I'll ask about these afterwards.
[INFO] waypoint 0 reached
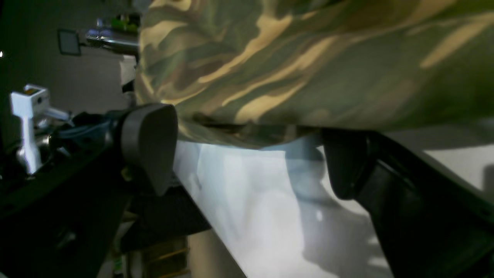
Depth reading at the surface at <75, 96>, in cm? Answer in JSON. {"result_cm": 317.2}
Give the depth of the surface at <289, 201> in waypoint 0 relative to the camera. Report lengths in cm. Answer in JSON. {"result_cm": 17.3}
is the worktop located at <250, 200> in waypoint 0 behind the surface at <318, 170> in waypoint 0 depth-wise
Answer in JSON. {"result": true}
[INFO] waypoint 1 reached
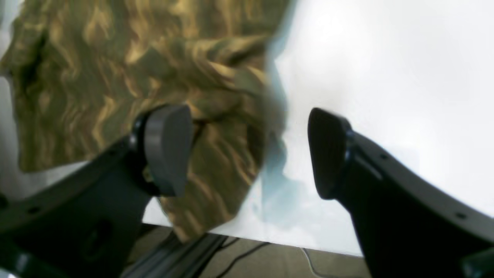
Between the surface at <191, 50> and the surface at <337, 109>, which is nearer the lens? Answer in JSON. {"result": "surface at <337, 109>"}
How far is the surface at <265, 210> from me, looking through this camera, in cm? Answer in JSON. {"result_cm": 22.2}
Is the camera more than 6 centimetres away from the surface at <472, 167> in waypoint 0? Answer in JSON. {"result": true}
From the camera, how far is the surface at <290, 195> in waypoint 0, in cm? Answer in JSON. {"result_cm": 17.2}
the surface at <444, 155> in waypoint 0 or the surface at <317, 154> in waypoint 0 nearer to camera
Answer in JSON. {"result": "surface at <444, 155> in waypoint 0"}
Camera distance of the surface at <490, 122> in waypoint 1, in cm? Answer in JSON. {"result_cm": 13.5}
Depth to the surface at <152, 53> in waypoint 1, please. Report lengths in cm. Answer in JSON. {"result_cm": 22.0}
